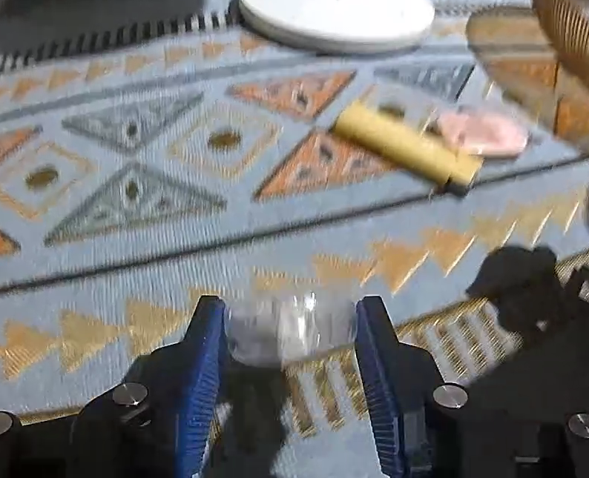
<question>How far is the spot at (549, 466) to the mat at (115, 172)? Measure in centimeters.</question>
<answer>The distance is about 21.3 centimeters.</answer>
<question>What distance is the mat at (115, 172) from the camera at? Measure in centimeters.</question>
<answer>21.3 centimeters or so.</answer>
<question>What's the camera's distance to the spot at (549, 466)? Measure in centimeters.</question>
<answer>6.5 centimeters or so.</answer>
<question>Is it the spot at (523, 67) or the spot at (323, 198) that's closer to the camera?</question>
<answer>The spot at (323, 198), it seems.</answer>
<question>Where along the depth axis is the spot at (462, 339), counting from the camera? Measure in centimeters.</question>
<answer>Roughly 17.2 centimeters from the viewpoint.</answer>
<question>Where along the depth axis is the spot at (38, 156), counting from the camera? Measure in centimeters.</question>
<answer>Depth: 21.6 centimeters.</answer>
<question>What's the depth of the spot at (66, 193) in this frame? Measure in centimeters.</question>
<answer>It's 20.3 centimeters away.</answer>
